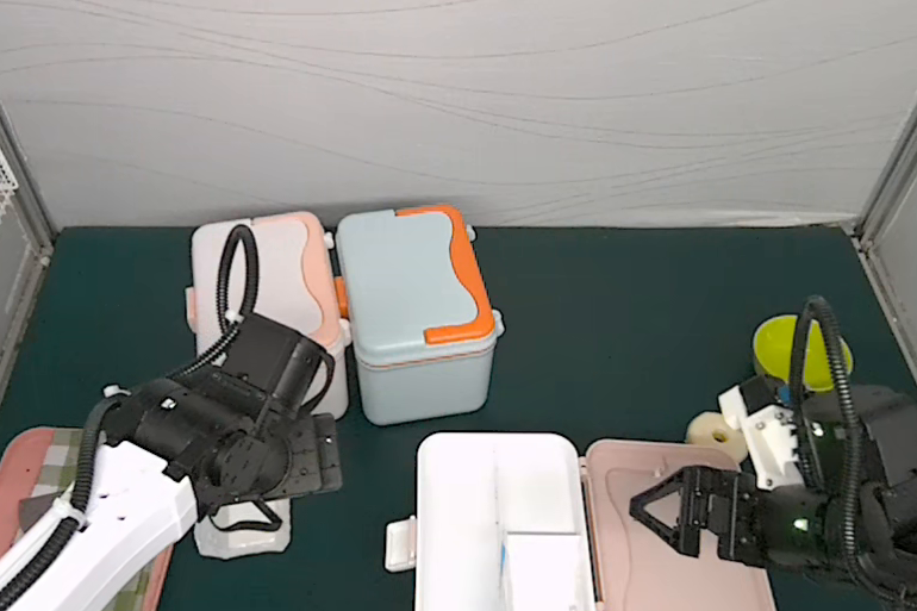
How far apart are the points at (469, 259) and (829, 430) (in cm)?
52.1
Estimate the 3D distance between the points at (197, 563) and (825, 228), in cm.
97.5
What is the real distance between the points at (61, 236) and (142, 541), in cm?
86.4
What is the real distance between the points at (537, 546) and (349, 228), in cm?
43.4
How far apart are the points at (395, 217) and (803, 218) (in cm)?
63.7
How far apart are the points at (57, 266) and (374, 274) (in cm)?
51.6
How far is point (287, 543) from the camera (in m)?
0.928
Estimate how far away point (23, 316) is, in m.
1.206
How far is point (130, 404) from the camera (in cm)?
56.6
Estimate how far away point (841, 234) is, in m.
1.256
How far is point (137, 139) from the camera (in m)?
1.152
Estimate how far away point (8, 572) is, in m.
0.466
